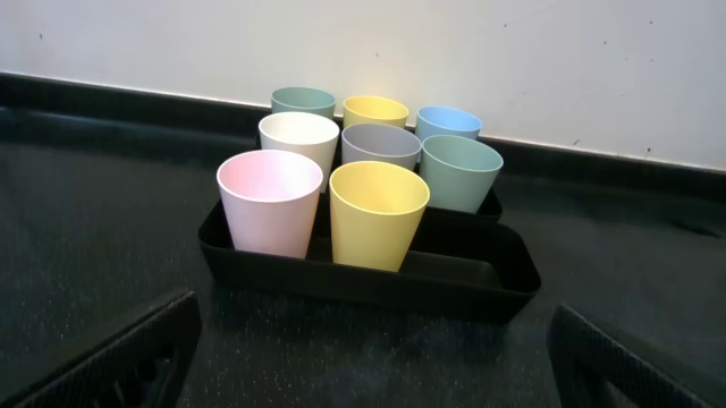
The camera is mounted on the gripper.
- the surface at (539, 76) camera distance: 46.4 cm.
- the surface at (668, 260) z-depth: 40.0 cm.
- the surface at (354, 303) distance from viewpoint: 29.5 cm.
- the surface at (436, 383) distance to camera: 24.5 cm.
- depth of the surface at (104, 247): 31.6 cm.
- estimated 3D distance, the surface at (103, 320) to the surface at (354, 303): 18.0 cm.
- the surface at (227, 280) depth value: 28.7 cm.
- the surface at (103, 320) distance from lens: 25.5 cm.
